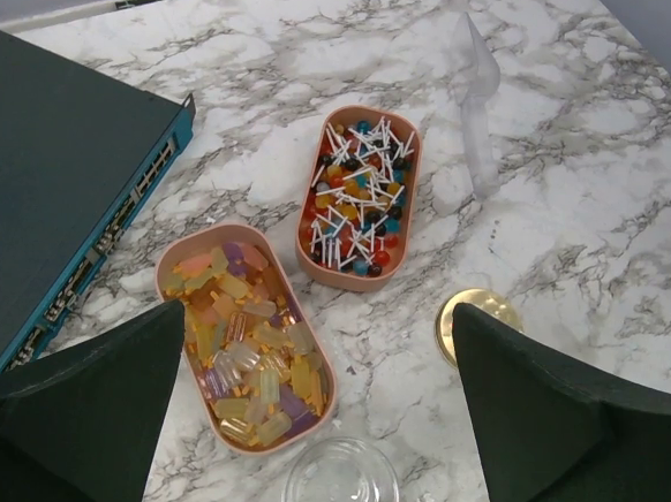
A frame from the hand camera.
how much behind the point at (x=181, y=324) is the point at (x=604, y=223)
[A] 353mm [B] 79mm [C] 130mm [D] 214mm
[A] 353mm
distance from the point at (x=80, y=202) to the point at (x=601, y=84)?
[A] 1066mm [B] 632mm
[B] 632mm
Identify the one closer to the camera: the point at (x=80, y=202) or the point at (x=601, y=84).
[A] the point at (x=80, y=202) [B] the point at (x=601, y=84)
[A] the point at (x=80, y=202)
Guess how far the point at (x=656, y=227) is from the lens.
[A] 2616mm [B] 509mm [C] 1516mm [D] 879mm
[B] 509mm
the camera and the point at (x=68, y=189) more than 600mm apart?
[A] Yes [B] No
[B] No
